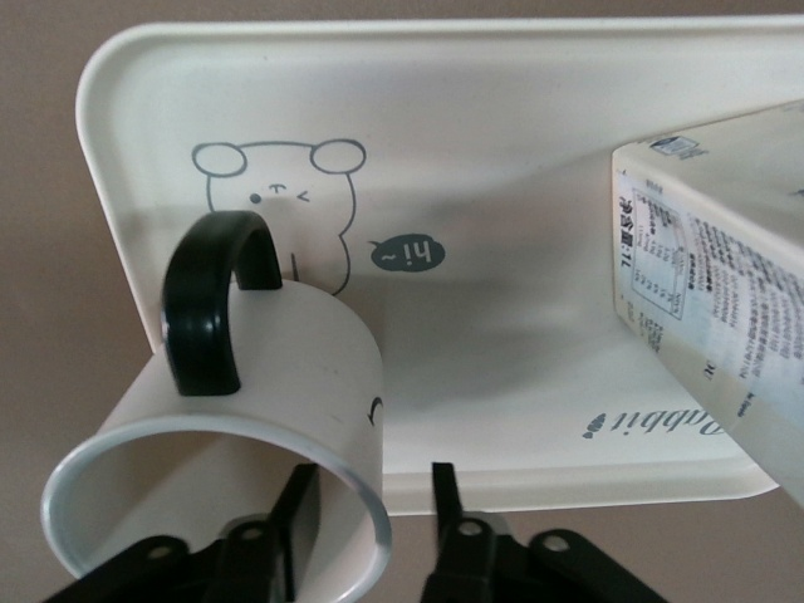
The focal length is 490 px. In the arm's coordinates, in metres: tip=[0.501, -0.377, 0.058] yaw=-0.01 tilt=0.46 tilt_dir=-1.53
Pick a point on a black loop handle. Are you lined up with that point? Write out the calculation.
Black loop handle: pixel (228, 241)
Spot straight below the gripper: (375, 491)
Error right in the picture: about -0.034 m
Error up in the picture: about 0.088 m
Picture right, in the arm's axes = (cos(yaw), sin(yaw)) = (cos(-0.01), sin(-0.01)) = (1.000, -0.010)
Picture up, in the arm's axes = (-sin(yaw), cos(yaw)) = (0.010, 1.000)
Move = error right * picture right + error up * picture up = -0.034 * (1.000, -0.010) + 0.088 * (0.010, 1.000) = (-0.033, 0.088) m
New position = tip + move = (0.501, -0.377) + (-0.033, 0.088) = (0.468, -0.289) m
Distance to move = sqrt((-0.033)^2 + 0.088^2) = 0.094 m
Lined up (within 0.02 m)? 0.094 >= 0.02, so no
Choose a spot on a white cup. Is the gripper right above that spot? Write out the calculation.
White cup: pixel (180, 465)
Spot straight below the gripper: (375, 491)
Error right in the picture: about -0.073 m
Error up in the picture: about -0.005 m (measured parallel to the ground, though from here the point appears above the landing spot)
Picture right, in the arm's axes = (cos(yaw), sin(yaw)) = (cos(-0.01), sin(-0.01)) = (1.000, -0.010)
Picture up, in the arm's axes = (-sin(yaw), cos(yaw)) = (0.010, 1.000)
Move = error right * picture right + error up * picture up = -0.073 * (1.000, -0.010) + (-0.005) * (0.010, 1.000) = (-0.073, -0.004) m
New position = tip + move = (0.501, -0.377) + (-0.073, -0.004) = (0.428, -0.381) m
Distance to move = sqrt((-0.073)^2 + (-0.004)^2) = 0.073 m
Lined up (within 0.02 m)? 0.073 >= 0.02, so no
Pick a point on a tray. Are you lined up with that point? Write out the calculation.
Tray: pixel (422, 162)
Spot straight below the gripper: (375, 491)
Error right in the picture: about 0.020 m
Error up in the picture: about 0.092 m
Picture right, in the arm's axes = (cos(yaw), sin(yaw)) = (cos(-0.01), sin(-0.01)) = (1.000, -0.010)
Picture up, in the arm's axes = (-sin(yaw), cos(yaw)) = (0.010, 1.000)
Move = error right * picture right + error up * picture up = 0.020 * (1.000, -0.010) + 0.092 * (0.010, 1.000) = (0.021, 0.092) m
New position = tip + move = (0.501, -0.377) + (0.021, 0.092) = (0.522, -0.285) m
Distance to move = sqrt(0.021^2 + 0.092^2) = 0.094 m
Lined up (within 0.02 m)? 0.094 >= 0.02, so no
